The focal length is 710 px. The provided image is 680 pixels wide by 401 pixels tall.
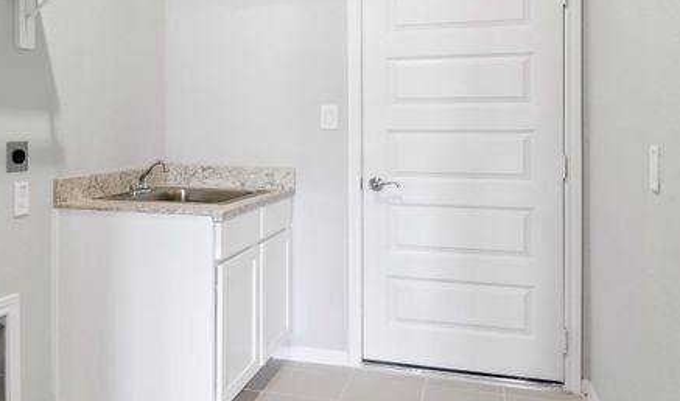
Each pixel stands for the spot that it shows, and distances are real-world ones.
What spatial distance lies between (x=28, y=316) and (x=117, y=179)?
811 millimetres

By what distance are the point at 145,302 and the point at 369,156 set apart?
4.46 ft

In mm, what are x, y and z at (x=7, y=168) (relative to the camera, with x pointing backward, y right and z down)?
(-2327, -1161, -105)

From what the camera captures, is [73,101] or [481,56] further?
[481,56]

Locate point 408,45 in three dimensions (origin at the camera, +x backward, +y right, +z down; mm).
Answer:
(-3432, 307, -738)

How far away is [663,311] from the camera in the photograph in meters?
2.00

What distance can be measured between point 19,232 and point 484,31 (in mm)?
2215

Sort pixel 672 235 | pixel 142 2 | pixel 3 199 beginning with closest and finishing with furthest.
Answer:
pixel 672 235
pixel 3 199
pixel 142 2

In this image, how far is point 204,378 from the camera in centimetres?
264

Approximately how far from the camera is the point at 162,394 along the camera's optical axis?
105 inches

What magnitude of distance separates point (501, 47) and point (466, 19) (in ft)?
0.66

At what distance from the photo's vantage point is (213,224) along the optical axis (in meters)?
2.60

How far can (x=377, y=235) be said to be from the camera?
11.7 feet

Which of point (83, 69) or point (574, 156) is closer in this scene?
point (83, 69)

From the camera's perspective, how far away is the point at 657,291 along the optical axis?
6.76ft

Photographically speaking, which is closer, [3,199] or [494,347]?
[3,199]

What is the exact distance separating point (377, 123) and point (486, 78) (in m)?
0.53

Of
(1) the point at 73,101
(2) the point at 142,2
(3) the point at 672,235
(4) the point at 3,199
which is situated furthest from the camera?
(2) the point at 142,2

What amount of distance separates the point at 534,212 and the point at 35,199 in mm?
2176

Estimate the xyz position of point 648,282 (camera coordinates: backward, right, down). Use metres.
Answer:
(-2.17, 0.81, 0.21)

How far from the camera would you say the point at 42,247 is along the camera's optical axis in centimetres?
257

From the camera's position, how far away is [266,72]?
3.54 m

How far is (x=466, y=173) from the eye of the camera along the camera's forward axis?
3459 millimetres
